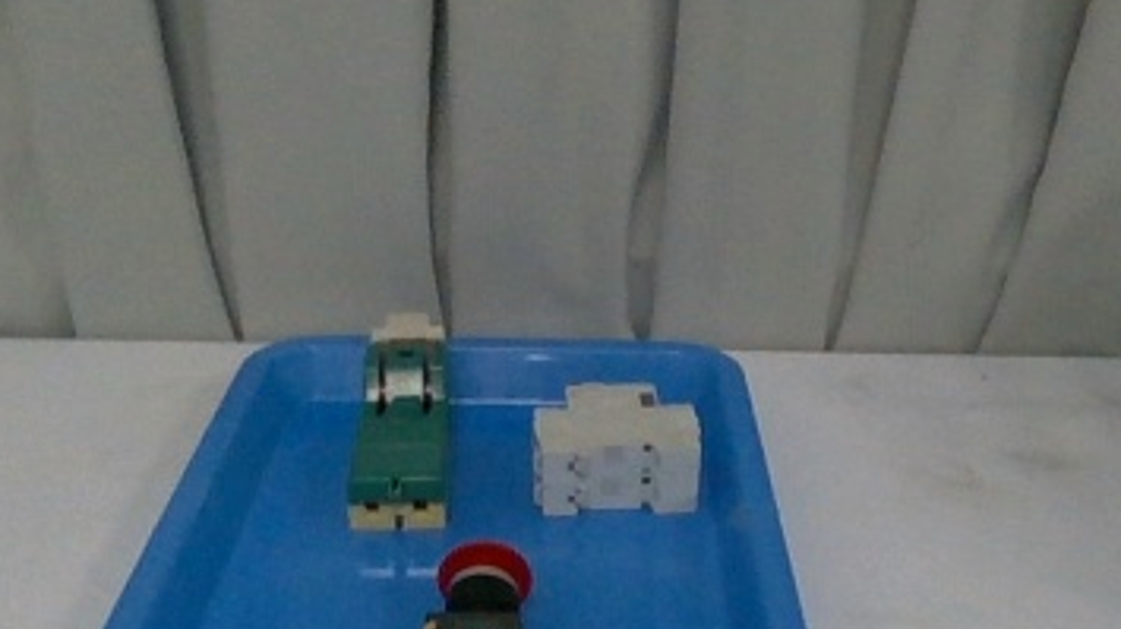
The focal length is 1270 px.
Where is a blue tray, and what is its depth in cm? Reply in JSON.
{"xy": [266, 617], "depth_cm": 53.3}
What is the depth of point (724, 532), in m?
0.581
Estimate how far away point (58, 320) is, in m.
0.738
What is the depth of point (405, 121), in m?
0.666
